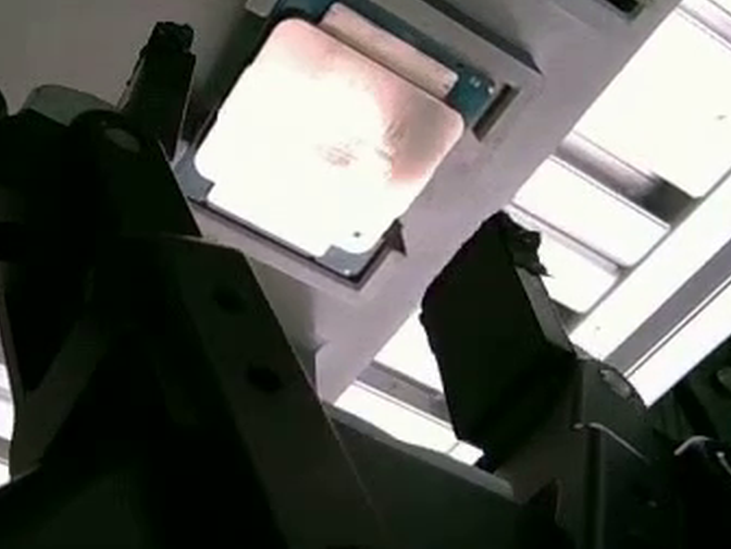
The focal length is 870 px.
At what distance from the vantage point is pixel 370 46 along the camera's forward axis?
160 mm

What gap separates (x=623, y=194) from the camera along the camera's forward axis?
20.9 cm

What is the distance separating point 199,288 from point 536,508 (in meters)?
0.043

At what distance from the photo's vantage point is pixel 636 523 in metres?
0.092

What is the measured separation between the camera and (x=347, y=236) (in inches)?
7.18

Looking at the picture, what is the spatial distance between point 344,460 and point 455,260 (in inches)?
3.21

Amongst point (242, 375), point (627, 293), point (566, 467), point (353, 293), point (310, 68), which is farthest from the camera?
point (627, 293)

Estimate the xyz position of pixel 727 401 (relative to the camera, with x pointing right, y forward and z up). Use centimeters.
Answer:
(53.0, 134.8, -18.6)

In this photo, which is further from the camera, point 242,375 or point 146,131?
point 146,131

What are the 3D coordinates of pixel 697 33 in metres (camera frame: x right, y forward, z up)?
(0.069, 0.186, 0.050)

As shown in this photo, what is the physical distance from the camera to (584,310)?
9.00 inches

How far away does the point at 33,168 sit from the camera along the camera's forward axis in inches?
3.95

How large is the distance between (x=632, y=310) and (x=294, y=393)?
0.166m

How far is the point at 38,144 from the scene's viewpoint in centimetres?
10.4

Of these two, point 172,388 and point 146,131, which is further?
point 146,131

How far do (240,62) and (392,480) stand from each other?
108 mm

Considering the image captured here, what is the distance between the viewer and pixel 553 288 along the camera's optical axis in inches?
8.79

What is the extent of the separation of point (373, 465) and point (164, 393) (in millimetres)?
22

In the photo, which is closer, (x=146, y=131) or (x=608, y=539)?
(x=608, y=539)

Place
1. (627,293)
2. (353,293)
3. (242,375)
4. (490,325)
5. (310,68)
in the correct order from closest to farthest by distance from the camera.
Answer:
(242,375) < (490,325) < (310,68) < (353,293) < (627,293)

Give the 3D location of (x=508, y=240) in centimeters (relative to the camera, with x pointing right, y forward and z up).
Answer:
(2.3, 14.7, 0.6)

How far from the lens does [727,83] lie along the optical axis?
0.193 m
